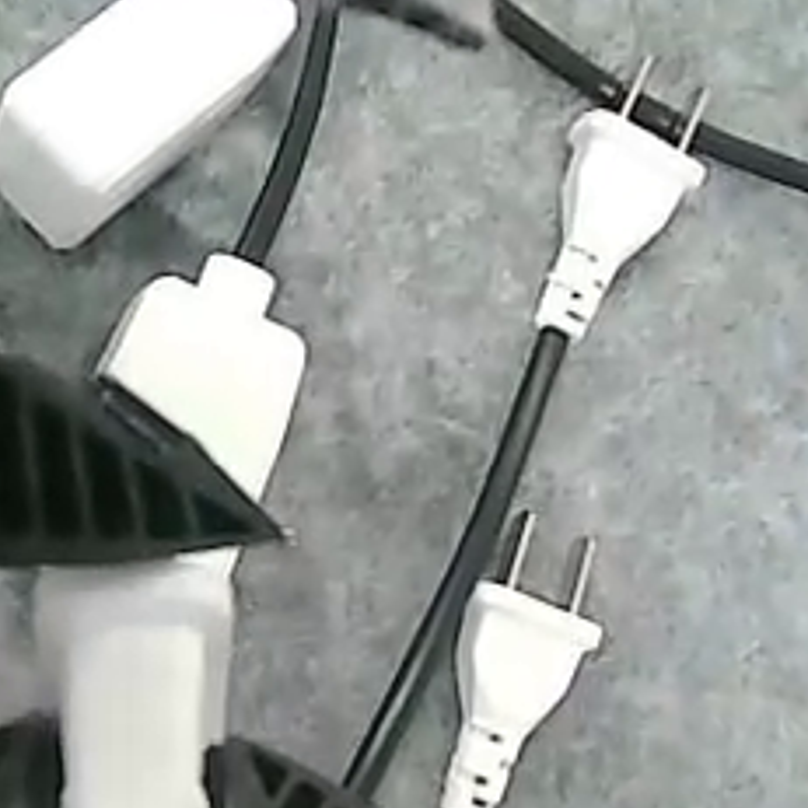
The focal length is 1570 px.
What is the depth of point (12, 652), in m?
0.25
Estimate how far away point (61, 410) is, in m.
0.10
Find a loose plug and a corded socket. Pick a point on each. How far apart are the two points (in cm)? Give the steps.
Loose plug: pixel (617, 190), depth ≈ 28.0 cm
Corded socket: pixel (211, 369), depth ≈ 23.9 cm
Gap in the image plane ≈ 8.0 cm
Depth gap = 28.0 - 23.9 = 4.1 cm
Straight-line distance = √(gap in the image plane² + depth gap²) = √(8.0² + 4.1²) = 9.0 cm
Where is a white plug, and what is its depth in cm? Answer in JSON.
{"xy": [134, 666], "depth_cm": 11.1}
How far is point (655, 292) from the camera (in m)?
0.29
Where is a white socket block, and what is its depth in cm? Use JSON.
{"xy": [141, 92], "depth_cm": 23.3}
